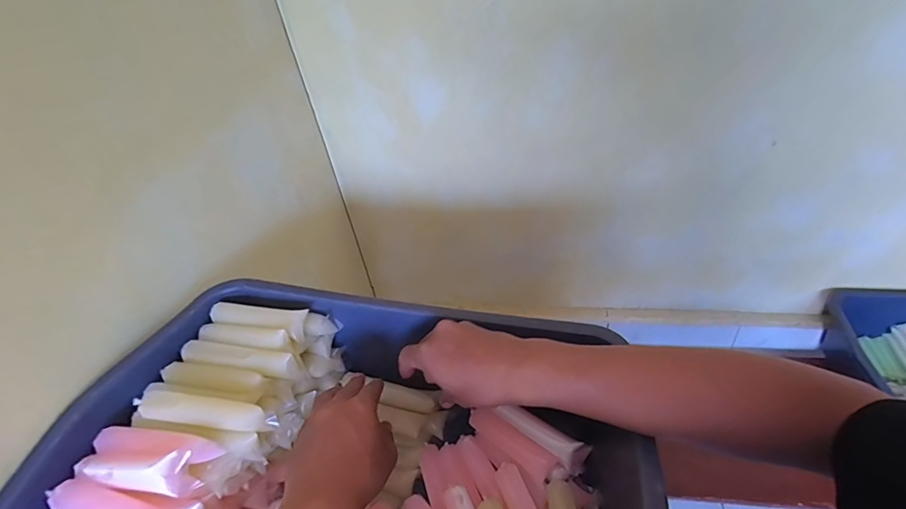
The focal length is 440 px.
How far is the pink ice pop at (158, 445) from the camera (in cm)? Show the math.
Opposite edges: (95, 438), (225, 452)
True span ≈ 11.2 cm
Span in pixels = √((225 − 95)² + (452 − 438)²) = 131 px
Depth = focal length × true span / span in pixels = 440 × 11.2 / 131 = 37.6 cm
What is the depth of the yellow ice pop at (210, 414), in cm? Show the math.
Opposite edges: (139, 402), (266, 420)
True span ≈ 11.7 cm
Span in pixels = √((266 − 139)² + (420 − 402)²) = 128 px
Depth = focal length × true span / span in pixels = 440 × 11.7 / 128 = 40.2 cm
